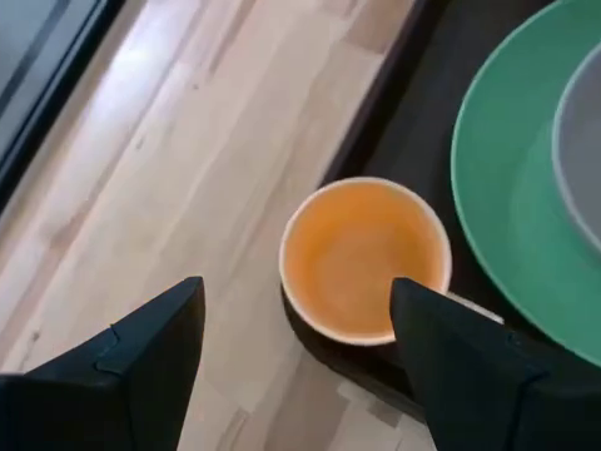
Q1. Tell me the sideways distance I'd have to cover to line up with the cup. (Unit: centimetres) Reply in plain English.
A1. Probably 5.4 centimetres right.

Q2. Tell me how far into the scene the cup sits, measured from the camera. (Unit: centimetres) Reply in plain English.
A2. It's roughly 24.7 centimetres from the lens.

